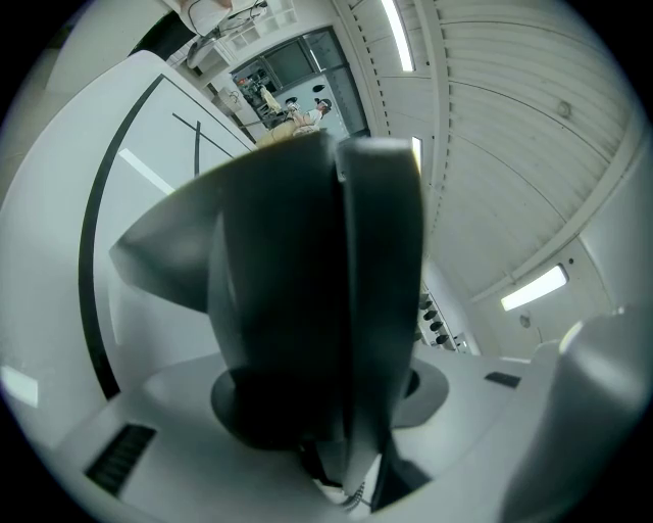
Point <451, 163> is at a depth of 1.8 meters.
The distance of point <456, 306> from point <425, 165> is about 3.9 meters.
From the look of it, point <427, 308> is 2.6 meters from the camera.
The range from the camera to point <435, 244> is 3.6 meters.
From the viewpoint of this photo, point <425, 165> is 2.5 meters away.
In camera coordinates, point <456, 306> has a depth of 3.7 meters.
